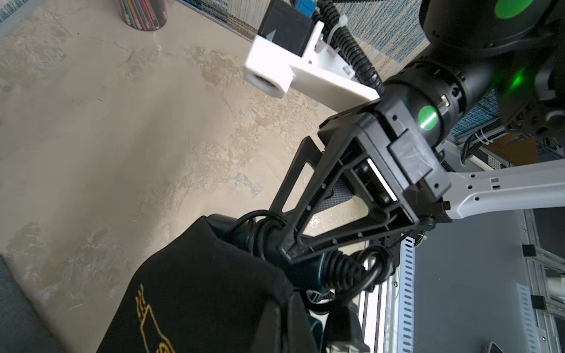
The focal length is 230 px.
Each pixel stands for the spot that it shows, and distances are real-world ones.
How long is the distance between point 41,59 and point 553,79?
63.3 centimetres

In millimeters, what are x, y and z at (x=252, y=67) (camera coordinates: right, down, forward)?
(-18, -60, 135)

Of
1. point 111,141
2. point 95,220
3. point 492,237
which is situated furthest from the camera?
point 492,237

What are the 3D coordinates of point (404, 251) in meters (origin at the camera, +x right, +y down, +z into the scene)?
(0.265, 0.153, 0.490)

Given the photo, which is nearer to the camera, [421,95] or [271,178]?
[421,95]

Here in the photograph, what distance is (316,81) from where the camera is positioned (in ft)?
0.460

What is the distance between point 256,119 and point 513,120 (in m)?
0.397

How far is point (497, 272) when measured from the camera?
21.90 inches

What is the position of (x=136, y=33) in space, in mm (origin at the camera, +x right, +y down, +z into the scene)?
(-287, -265, 457)

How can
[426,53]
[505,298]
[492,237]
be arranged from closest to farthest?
[426,53] < [505,298] < [492,237]

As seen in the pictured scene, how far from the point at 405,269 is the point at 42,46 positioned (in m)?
0.776

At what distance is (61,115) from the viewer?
0.370 meters

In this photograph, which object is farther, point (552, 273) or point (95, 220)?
point (552, 273)

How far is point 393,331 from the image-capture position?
42.7 cm

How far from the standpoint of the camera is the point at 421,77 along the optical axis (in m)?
0.146

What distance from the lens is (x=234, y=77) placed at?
500mm

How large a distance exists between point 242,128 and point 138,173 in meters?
0.196

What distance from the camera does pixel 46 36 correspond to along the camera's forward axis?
401 mm

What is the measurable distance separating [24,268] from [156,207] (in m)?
0.161

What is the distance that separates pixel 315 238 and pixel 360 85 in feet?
0.295

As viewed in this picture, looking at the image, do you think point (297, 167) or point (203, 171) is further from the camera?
point (203, 171)

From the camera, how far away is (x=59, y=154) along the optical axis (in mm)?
352

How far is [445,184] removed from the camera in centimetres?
13.1
